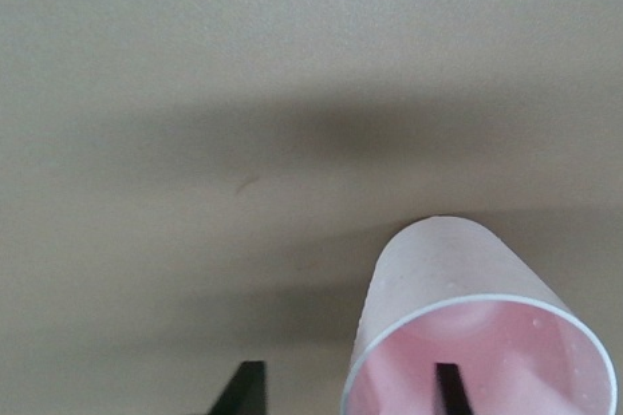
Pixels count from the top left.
Prompt: From the jaws, how far left or right is the pink cup?
A. right 2.8 cm B. left 2.8 cm
Response: A.

Prompt: Up or down in the image to point at the pink cup?
A. down B. up
Response: B.

